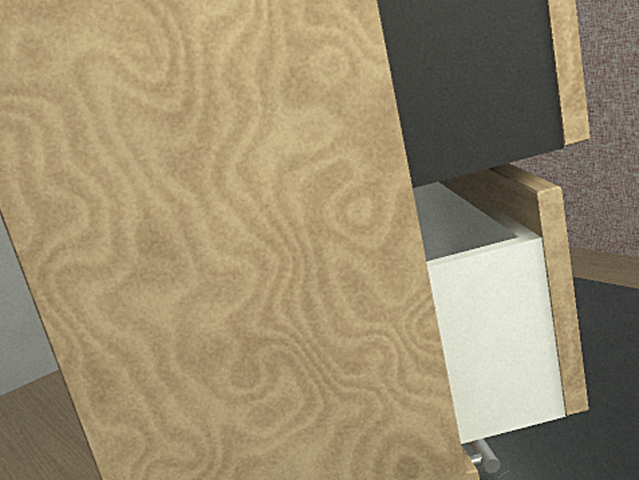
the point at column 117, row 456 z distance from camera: 35.2 centimetres.
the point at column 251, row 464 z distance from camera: 36.3 centimetres.
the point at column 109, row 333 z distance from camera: 33.4 centimetres.
